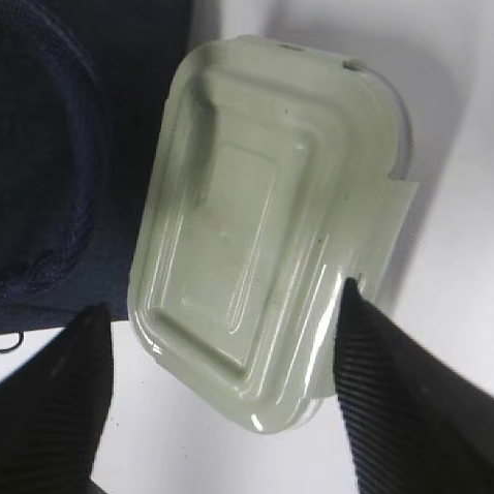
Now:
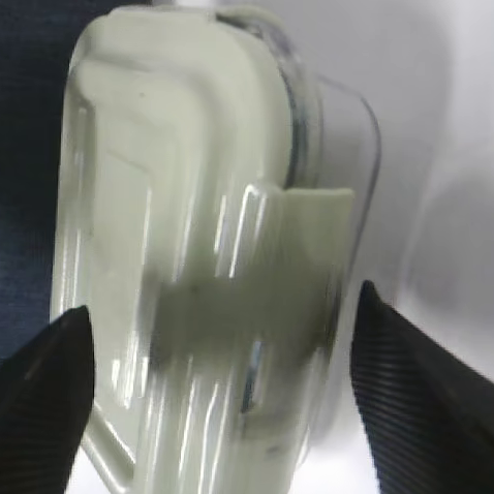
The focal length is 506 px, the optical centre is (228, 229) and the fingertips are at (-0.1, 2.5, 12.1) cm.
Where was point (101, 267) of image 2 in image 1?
[211, 228]
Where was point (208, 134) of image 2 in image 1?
[344, 144]
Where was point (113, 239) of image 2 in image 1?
[226, 208]
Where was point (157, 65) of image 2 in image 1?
[296, 92]
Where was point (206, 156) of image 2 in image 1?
[340, 157]
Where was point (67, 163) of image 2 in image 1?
[176, 147]
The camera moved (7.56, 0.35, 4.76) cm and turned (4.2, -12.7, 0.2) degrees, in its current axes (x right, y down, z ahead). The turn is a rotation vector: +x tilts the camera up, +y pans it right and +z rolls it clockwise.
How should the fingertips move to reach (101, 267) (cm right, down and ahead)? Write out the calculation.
Same point in image 1: (211, 228)
Lens distortion: small
Without the rotation = (211, 228) rotated by (-4.2, 12.7, -0.2) degrees = (325, 265)
Parallax in x = 325 - 101 = 224 px
Pixels from centre = 325 - 228 = 97 px
Depth = (focal length * move right - pixels from centre * move ahead) / parallax = (506 * 7.56 - 97 * 4.76) / 224 = (3825.36 - 461.72) / 224 = 3363.64 / 224 = 15.0 cm
Right of the camera = (x - centre x) * depth / focal length = (101 - 228) * 15.0 / 506 = -3.8 cm
Down from the camera = (y - centre y) * depth / focal length = (267 - 229) * 15.0 / 506 = 1.1 cm
Offset = (right, down, depth) - fingertips = (-3.8, 1.1, 15.0) - (-0.1, 2.5, 12.1) = (-3.7, -1.4, 2.9) cm
Between the fingers? no
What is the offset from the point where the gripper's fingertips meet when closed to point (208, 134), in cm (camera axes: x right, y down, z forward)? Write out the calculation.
Same point in image 1: (344, 144)
Lens distortion: small
Without the rotation = (344, 144) rotated by (-4.2, 12.7, -0.2) degrees = (468, 176)
Parallax in x = 468 - 208 = 260 px
Pixels from centre = 468 - 228 = 240 px
Depth = (focal length * move right - pixels from centre * move ahead) / parallax = (506 * 7.56 - 240 * 4.76) / 260 = (3825.36 - 1142.4) / 260 = 2682.96 / 260 = 10.3 cm
Right of the camera = (x - centre x) * depth / focal length = (208 - 228) * 10.3 / 506 = -0.4 cm
Down from the camera = (y - centre y) * depth / focal length = (134 - 229) * 10.3 / 506 = -1.9 cm
Offset = (right, down, depth) - fingertips = (-0.4, -1.9, 10.3) - (-0.1, 2.5, 12.1) = (-0.3, -4.4, -1.8) cm
Between the fingers? no
